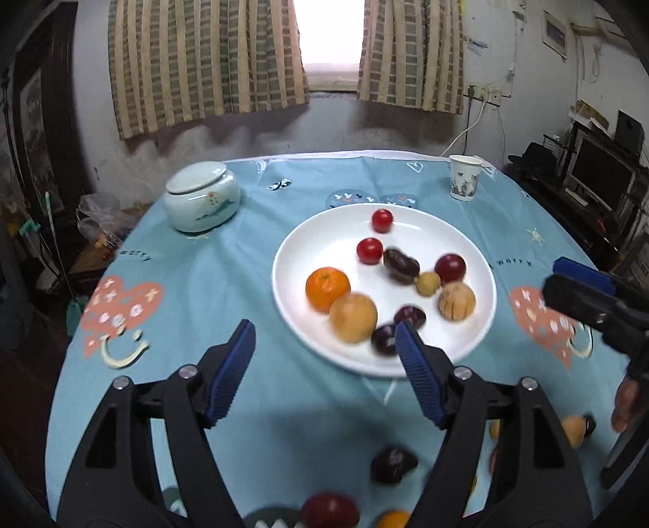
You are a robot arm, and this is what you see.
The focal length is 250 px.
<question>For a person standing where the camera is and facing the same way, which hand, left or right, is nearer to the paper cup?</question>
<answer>Right.</answer>
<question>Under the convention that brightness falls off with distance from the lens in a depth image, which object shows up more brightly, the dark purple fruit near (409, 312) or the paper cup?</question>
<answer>The dark purple fruit.</answer>
